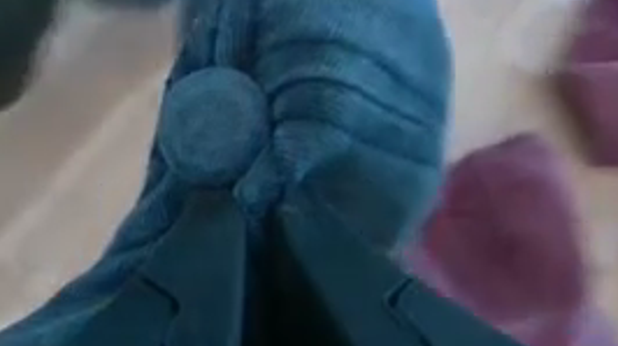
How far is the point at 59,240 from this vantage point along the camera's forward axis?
1.448 ft

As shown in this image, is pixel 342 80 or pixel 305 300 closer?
pixel 305 300

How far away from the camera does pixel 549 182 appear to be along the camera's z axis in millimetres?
484

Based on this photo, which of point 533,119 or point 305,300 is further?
point 533,119

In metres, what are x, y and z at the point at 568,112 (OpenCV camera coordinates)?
(0.190, -0.047, 0.598)

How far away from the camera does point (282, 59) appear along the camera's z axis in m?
0.119

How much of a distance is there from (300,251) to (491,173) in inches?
17.04

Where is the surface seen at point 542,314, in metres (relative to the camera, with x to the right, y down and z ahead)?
(0.125, 0.076, 0.449)

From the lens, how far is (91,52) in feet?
1.651

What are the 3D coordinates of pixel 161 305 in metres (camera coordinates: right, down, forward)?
(-0.014, 0.012, 0.069)

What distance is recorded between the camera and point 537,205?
47.9 cm

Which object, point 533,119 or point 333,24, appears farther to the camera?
point 533,119

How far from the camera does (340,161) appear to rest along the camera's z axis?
4.50 inches

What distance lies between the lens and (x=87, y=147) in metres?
0.472

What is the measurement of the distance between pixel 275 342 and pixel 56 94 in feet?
1.402

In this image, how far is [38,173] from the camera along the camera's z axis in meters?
0.454

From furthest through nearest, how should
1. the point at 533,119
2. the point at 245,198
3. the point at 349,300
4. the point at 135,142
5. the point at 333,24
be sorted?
the point at 533,119
the point at 135,142
the point at 333,24
the point at 245,198
the point at 349,300

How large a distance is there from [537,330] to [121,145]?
26.5cm

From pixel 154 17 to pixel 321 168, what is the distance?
0.449 metres

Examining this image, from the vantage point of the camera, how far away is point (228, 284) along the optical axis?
0.244 feet

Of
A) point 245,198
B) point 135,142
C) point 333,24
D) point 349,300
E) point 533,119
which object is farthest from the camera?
point 533,119

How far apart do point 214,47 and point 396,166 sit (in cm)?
3.5

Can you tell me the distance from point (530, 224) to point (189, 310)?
0.430 meters
